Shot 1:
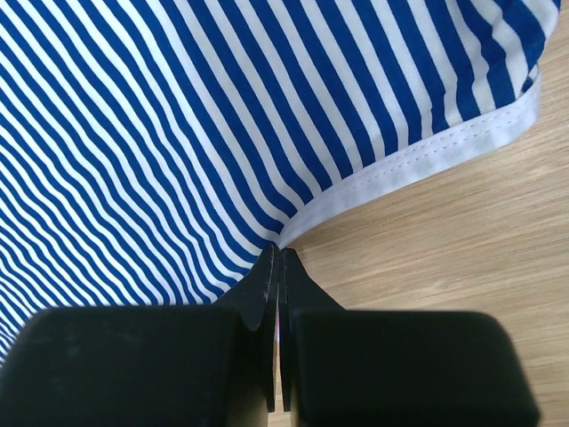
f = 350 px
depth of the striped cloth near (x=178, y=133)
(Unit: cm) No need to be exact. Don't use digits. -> fourteen centimetres
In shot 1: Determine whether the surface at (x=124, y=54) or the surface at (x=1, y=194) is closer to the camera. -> the surface at (x=124, y=54)
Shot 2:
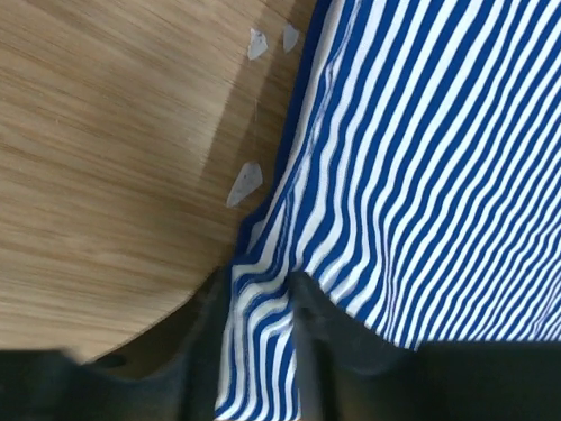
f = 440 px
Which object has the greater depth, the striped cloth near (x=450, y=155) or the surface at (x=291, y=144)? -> the striped cloth near (x=450, y=155)
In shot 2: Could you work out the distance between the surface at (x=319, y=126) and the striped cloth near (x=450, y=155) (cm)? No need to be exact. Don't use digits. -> six centimetres
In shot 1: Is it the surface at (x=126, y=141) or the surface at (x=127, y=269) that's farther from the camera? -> the surface at (x=127, y=269)
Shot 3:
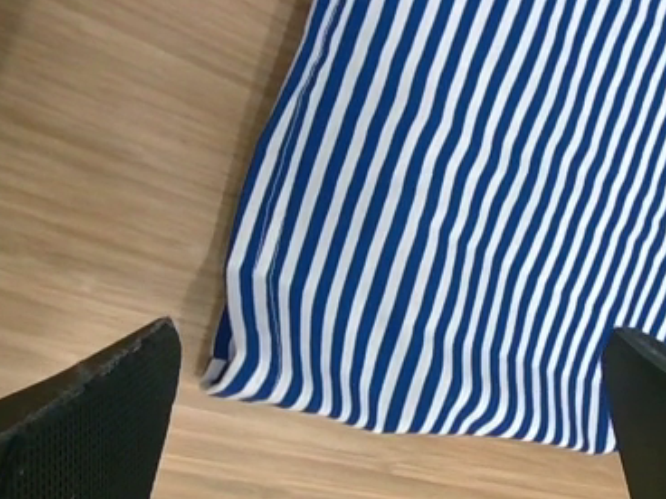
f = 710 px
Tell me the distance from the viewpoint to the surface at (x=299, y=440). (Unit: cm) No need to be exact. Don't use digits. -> twenty-six centimetres
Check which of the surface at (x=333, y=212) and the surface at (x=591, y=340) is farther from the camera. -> the surface at (x=591, y=340)
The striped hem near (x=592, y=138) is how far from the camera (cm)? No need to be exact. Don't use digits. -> twenty-seven centimetres
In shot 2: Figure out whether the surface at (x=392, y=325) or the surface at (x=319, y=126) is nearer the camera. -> the surface at (x=319, y=126)
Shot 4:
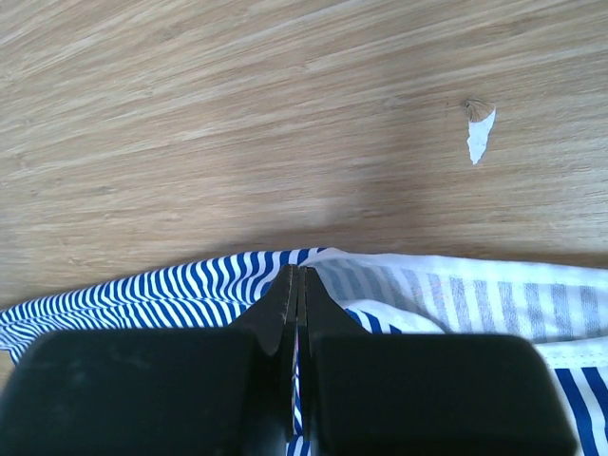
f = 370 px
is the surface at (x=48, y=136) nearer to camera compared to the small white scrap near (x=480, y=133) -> no
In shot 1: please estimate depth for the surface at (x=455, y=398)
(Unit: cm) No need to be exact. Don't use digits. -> three centimetres
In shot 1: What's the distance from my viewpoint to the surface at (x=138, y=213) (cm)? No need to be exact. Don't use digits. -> seventeen centimetres
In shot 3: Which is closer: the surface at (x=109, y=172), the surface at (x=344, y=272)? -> the surface at (x=109, y=172)
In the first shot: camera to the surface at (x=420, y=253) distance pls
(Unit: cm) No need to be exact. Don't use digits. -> fourteen centimetres
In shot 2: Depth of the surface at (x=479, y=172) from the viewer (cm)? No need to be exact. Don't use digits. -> eighteen centimetres
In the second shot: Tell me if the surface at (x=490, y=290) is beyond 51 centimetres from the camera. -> no
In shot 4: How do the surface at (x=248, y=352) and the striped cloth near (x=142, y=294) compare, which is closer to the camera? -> the surface at (x=248, y=352)
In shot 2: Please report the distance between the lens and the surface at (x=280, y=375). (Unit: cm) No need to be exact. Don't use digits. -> seventeen centimetres
